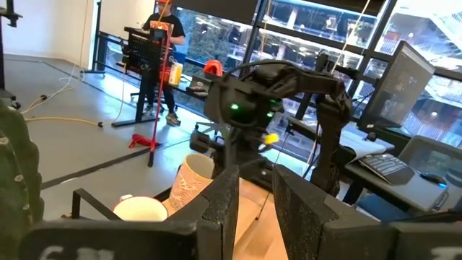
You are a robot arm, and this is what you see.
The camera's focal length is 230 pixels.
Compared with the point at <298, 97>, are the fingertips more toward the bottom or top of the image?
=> bottom
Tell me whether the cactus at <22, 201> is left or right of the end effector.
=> left
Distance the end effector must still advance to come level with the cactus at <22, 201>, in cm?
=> 6.2
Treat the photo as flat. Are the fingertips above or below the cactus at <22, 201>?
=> above
